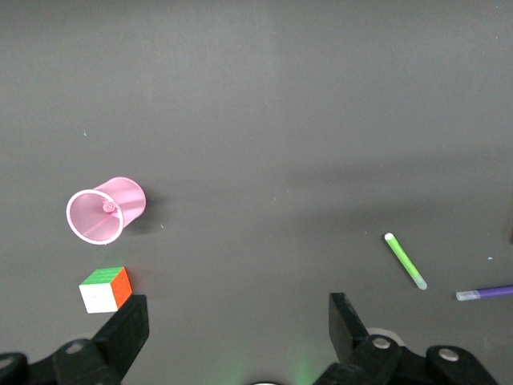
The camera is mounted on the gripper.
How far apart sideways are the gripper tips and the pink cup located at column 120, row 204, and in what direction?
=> 20.5 centimeters left.
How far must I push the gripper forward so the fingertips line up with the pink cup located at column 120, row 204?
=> 31.8 centimeters.
